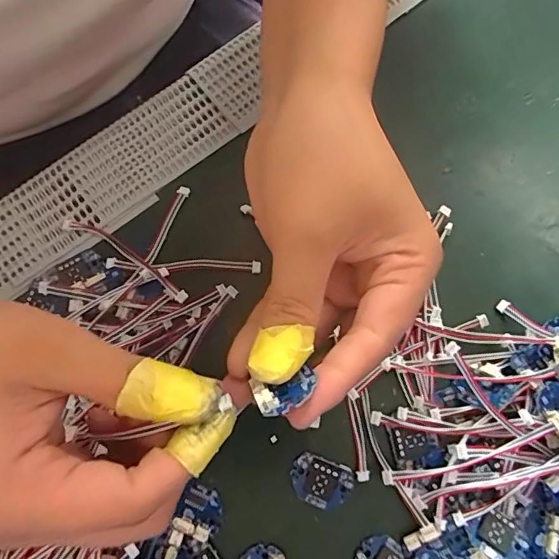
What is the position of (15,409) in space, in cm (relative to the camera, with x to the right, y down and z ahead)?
(-8.0, 3.9, 14.7)

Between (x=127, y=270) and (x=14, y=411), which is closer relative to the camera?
(x=14, y=411)

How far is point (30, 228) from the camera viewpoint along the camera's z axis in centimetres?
27.0

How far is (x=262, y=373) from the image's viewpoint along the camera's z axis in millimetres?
162

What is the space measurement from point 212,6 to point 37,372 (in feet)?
1.007

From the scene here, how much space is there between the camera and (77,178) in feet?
0.909

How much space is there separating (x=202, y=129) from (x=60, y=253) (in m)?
0.108

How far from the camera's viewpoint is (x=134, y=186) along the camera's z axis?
279 millimetres

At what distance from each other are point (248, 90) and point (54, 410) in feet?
0.696

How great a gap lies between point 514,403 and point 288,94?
0.601 ft

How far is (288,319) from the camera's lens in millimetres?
166

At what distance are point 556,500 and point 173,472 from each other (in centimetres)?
18.7

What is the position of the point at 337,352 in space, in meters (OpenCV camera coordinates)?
(0.020, 0.025, 0.168)

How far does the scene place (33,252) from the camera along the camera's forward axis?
26.7 centimetres

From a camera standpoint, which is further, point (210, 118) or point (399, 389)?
point (210, 118)

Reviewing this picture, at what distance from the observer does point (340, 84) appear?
0.179 meters

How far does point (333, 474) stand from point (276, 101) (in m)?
0.172

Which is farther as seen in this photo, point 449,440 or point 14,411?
point 449,440

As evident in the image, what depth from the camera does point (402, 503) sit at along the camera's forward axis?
238mm

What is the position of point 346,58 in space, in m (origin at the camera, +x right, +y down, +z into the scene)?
(0.025, -0.084, 0.185)

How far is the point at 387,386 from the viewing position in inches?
9.99

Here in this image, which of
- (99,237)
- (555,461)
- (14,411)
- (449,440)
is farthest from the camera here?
(99,237)

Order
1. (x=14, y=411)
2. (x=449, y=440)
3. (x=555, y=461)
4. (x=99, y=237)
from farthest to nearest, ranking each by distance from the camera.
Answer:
(x=99, y=237)
(x=449, y=440)
(x=555, y=461)
(x=14, y=411)
